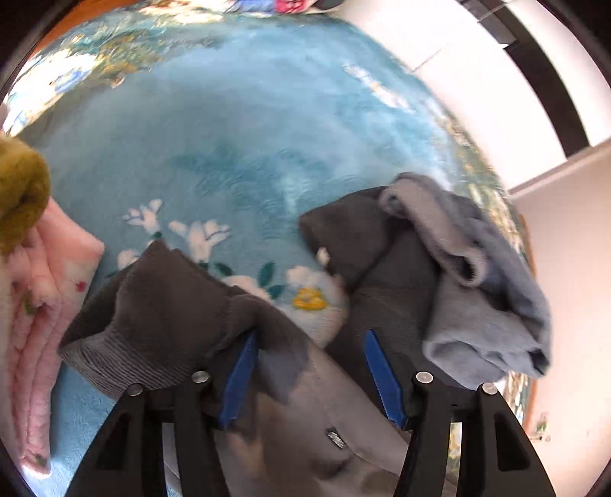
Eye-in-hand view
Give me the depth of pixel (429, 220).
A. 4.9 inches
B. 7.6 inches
B
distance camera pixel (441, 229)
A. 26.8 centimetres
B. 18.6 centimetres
B
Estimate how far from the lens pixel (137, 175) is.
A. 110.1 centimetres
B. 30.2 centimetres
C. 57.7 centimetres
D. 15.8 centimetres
D
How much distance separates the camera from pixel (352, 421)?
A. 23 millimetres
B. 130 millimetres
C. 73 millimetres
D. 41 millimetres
B
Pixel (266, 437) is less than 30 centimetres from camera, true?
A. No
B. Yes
B
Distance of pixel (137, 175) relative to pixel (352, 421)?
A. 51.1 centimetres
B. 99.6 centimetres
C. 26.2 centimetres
C
